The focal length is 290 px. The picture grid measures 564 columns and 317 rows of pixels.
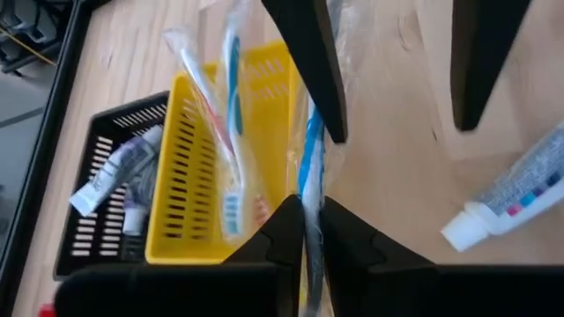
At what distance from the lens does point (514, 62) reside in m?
0.185

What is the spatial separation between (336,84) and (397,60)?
6.30 inches

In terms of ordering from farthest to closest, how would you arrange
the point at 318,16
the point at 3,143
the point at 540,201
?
the point at 3,143 → the point at 540,201 → the point at 318,16

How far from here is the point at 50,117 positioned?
41.1 centimetres

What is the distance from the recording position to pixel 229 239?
7.92 inches

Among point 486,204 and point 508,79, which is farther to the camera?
point 508,79

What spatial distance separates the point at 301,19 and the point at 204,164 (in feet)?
0.631

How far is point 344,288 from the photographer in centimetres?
7.2

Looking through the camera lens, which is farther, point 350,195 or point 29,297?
point 29,297

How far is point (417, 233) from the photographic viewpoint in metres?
0.180

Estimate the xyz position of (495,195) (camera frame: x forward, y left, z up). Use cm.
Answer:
(15.1, -11.3, -1.8)

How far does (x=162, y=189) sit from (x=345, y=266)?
17.7 centimetres

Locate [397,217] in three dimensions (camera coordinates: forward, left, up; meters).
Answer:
(0.187, -0.075, -0.037)

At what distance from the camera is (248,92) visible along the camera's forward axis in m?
0.237

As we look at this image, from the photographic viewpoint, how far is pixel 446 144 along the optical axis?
0.616ft

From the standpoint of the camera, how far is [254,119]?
256mm

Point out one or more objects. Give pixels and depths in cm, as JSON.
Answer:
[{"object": "black basket", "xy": [63, 259], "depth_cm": 24.4}]
